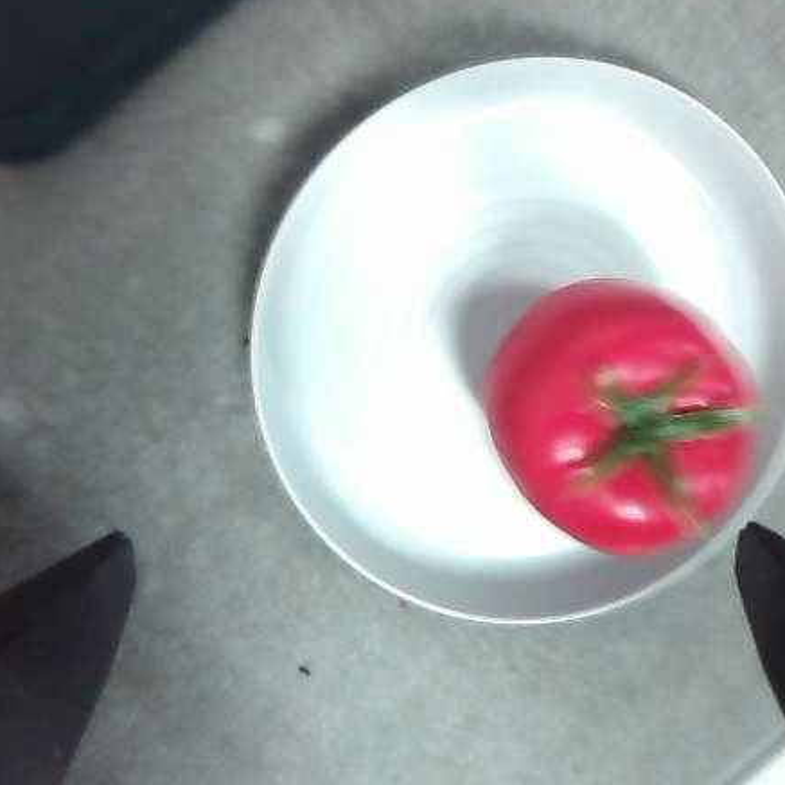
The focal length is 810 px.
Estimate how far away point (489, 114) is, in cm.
26.2
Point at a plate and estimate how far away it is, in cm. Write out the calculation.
Pixel: (520, 178)
Opposite edges: (534, 58), (534, 622)
Size in pixels = 622 - 58 = 564 px
True size ≈ 19.0 cm
Distance from the camera = focal length * true size / size in pixels = 810 * 19.0 / 564 = 27.3 cm
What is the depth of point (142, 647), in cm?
29.5
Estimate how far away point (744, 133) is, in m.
0.28
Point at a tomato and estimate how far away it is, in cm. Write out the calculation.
Pixel: (618, 399)
Opposite edges: (523, 317), (723, 516)
Size in pixels = sqrt((723 - 523)^2 + (516 - 317)^2) = 282 px
True size ≈ 8.1 cm
Distance from the camera = focal length * true size / size in pixels = 810 * 8.1 / 282 = 23.3 cm
